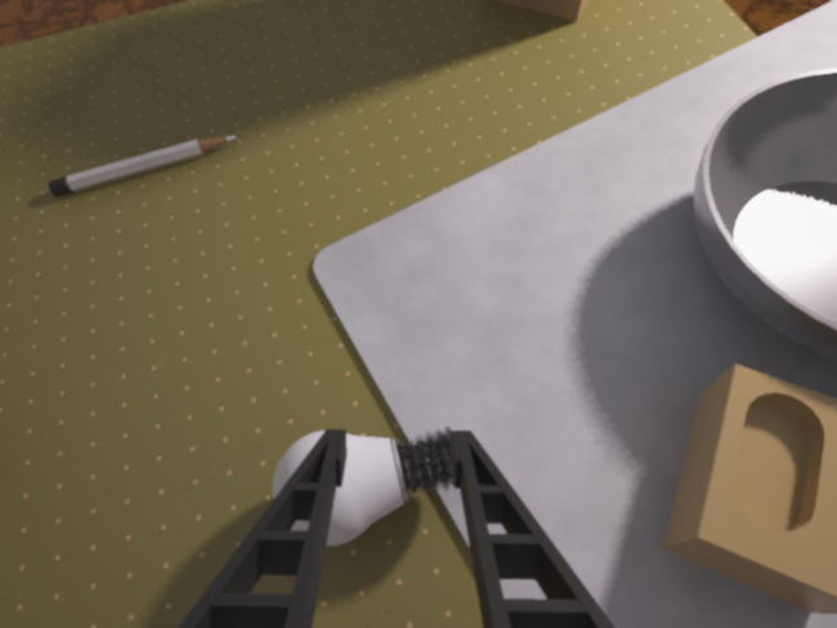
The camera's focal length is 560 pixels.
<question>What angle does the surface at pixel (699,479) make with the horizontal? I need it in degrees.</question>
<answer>90°.</answer>
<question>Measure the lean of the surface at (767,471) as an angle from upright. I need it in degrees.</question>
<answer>90°.</answer>
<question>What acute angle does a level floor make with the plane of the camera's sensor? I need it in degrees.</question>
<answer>28°.</answer>
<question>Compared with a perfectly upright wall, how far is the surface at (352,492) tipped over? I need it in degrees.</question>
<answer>52°.</answer>
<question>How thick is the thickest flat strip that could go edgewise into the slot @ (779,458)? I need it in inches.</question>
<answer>1.0 inches.</answer>
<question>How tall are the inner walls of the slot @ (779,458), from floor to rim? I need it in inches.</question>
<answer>0.4 inches.</answer>
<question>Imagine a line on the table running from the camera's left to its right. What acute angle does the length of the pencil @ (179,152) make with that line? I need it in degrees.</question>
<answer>18°.</answer>
